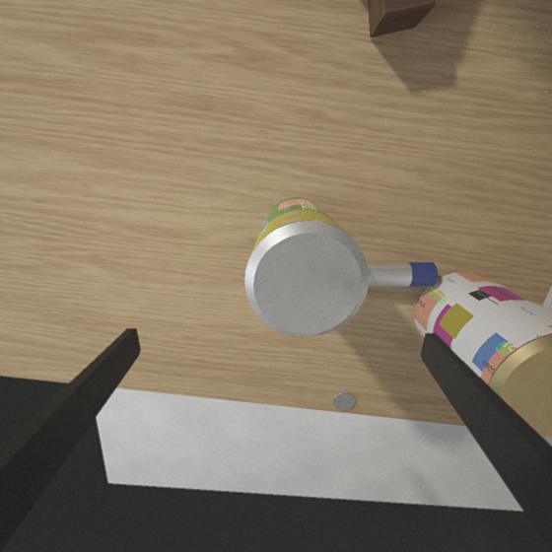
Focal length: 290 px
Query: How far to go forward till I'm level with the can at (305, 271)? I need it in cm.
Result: About 2.7 centimetres
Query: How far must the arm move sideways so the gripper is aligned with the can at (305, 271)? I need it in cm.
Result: 1.0 centimetres to the right
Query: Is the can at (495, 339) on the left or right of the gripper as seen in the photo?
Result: Right
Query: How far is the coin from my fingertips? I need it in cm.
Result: About 24.0 centimetres
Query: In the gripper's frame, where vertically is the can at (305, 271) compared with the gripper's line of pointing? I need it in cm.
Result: 1.6 centimetres up
